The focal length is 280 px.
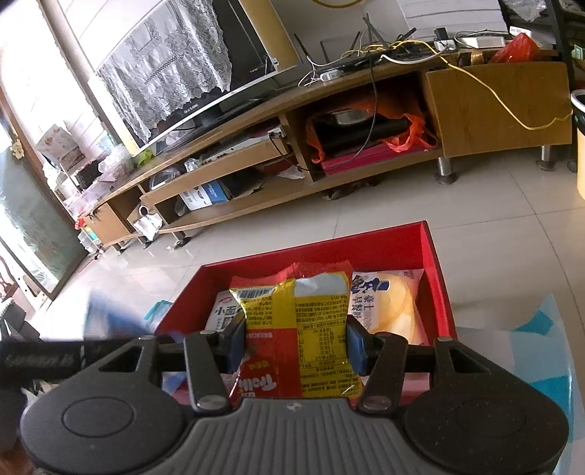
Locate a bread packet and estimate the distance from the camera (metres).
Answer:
(392,305), 0.236 metres

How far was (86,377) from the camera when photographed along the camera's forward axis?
52mm

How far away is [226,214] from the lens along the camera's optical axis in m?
0.98

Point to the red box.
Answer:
[433,264]

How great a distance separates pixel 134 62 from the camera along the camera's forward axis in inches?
33.70

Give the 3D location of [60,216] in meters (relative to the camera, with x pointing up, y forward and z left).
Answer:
(0.259, 2.139, 2.354)

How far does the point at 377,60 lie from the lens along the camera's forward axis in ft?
2.10

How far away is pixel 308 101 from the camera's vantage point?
2.293ft

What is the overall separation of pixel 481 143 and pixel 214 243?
1.00 metres

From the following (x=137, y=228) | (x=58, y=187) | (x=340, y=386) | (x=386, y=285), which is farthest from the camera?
(x=58, y=187)

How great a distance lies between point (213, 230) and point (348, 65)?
0.85 meters

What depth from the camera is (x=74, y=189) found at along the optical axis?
151.1cm

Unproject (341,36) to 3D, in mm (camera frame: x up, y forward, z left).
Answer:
(744, 835, -176)

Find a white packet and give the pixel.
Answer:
(223, 315)

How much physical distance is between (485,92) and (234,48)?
2.523ft

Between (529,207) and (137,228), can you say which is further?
(137,228)

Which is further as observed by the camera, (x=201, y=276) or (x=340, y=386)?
(x=201, y=276)

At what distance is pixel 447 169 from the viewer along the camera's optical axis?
29.38 inches

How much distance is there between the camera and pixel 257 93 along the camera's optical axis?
3.438ft

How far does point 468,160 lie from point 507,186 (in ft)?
0.64
